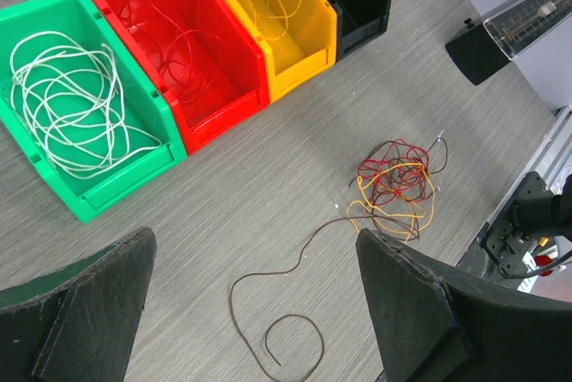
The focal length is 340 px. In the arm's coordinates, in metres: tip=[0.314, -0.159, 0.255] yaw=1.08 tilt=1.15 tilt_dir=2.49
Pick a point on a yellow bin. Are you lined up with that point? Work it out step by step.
Yellow bin: pixel (289, 25)
Going straight down, the gripper lands at: (190, 262)
Gap right in the picture ~ 0.114 m
Gap up in the picture ~ 0.319 m
Picture right, in the arm's axes = (cos(yaw), sin(yaw)) = (cos(1.08), sin(1.08)) = (0.471, 0.882)
Picture up, in the arm's axes = (-sin(yaw), cos(yaw)) = (-0.882, 0.471)
Move = gap right * picture right + gap up * picture up = 0.114 * (0.471, 0.882) + 0.319 * (-0.882, 0.471) = (-0.228, 0.251) m
Target = tip + move = (0.314, -0.159) + (-0.228, 0.251) = (0.086, 0.092) m
Length of the move = sqrt((-0.228)**2 + 0.251**2) = 0.339 m
Lined up (within 0.02 m)? 0.339 >= 0.02, so no
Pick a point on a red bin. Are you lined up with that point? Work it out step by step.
Red bin: pixel (191, 45)
Going straight down, the gripper lands at: (190, 262)
Gap right in the picture ~ -0.013 m
Gap up in the picture ~ 0.263 m
Picture right, in the arm's axes = (cos(yaw), sin(yaw)) = (cos(1.08), sin(1.08)) = (0.471, 0.882)
Picture up, in the arm's axes = (-sin(yaw), cos(yaw)) = (-0.882, 0.471)
Move = gap right * picture right + gap up * picture up = -0.013 * (0.471, 0.882) + 0.263 * (-0.882, 0.471) = (-0.238, 0.112) m
Target = tip + move = (0.314, -0.159) + (-0.238, 0.112) = (0.076, -0.047) m
Length of the move = sqrt((-0.238)**2 + 0.112**2) = 0.263 m
Lined up (within 0.02 m)? 0.263 >= 0.02, so no
